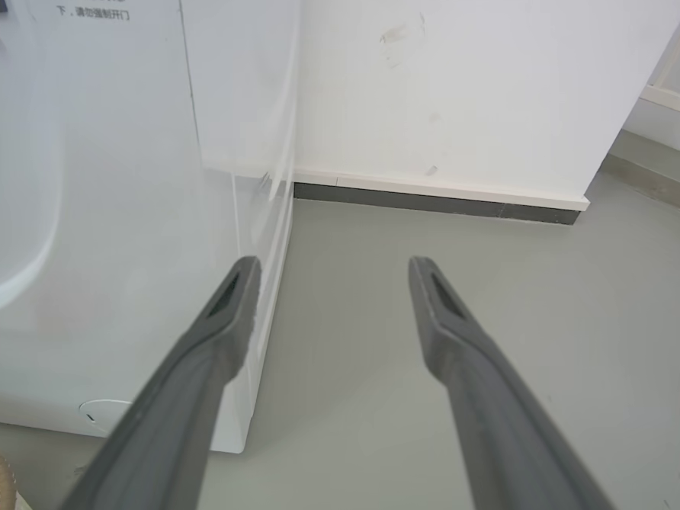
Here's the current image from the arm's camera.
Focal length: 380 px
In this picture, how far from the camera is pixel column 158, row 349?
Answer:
29.9 cm
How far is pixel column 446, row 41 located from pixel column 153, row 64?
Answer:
68.0 cm
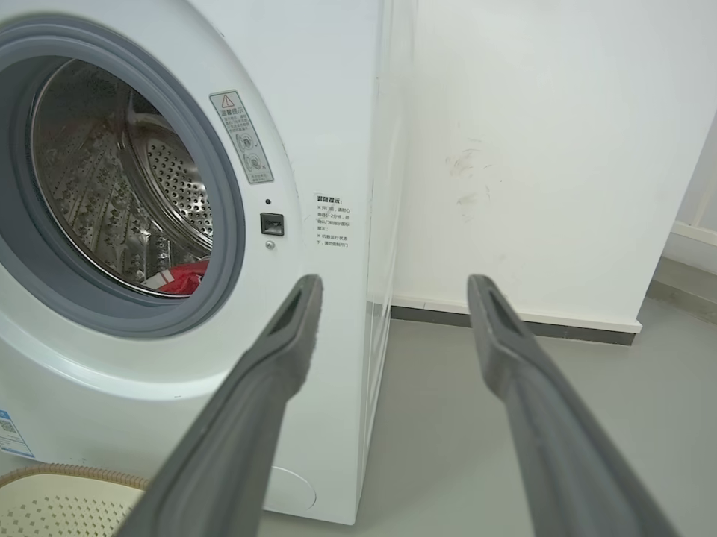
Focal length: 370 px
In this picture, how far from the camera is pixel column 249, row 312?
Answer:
42.5 cm
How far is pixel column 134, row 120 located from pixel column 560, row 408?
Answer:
87.8 cm
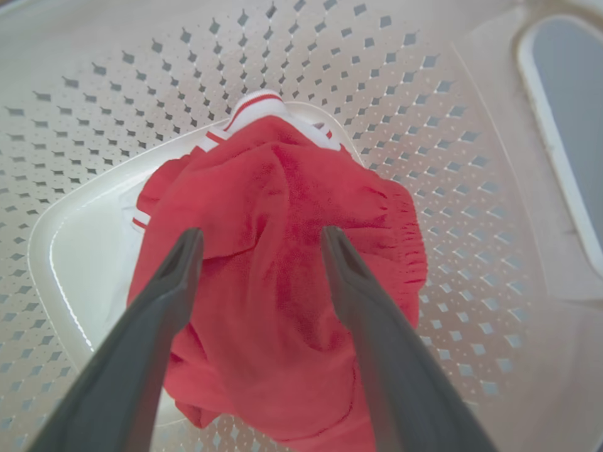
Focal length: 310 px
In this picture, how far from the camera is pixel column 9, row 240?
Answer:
17.2 cm
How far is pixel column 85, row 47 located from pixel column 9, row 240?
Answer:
14.1 cm
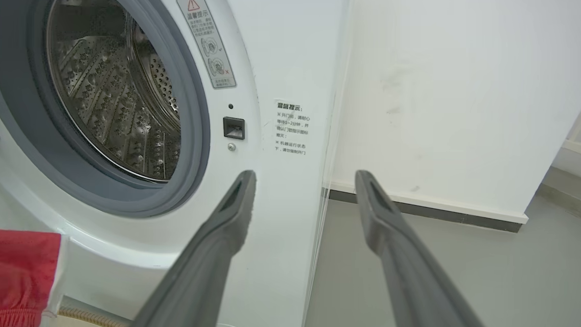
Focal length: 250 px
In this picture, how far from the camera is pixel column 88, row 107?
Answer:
50.1 cm
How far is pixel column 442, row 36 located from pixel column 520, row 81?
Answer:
25.6 cm
